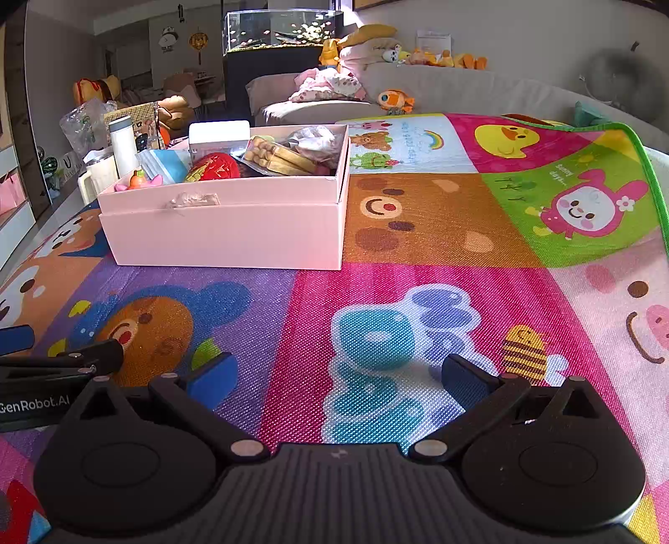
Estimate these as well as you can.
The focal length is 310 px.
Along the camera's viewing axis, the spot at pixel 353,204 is 30.0 centimeters out.
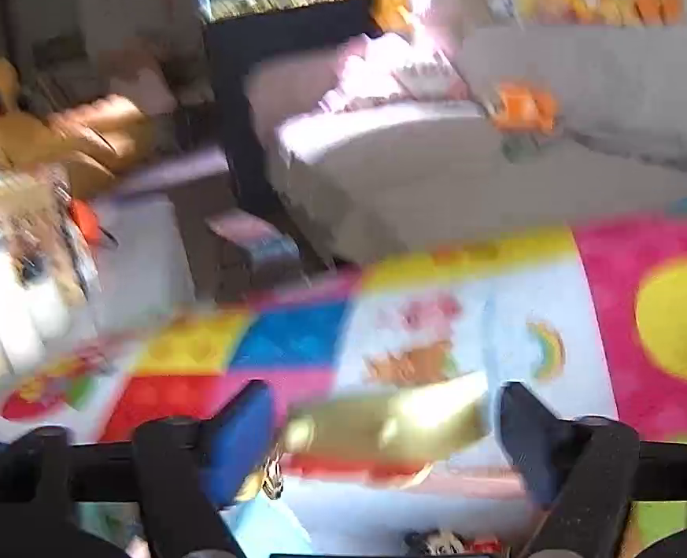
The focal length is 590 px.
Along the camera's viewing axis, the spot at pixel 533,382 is 38.7 centimeters out.
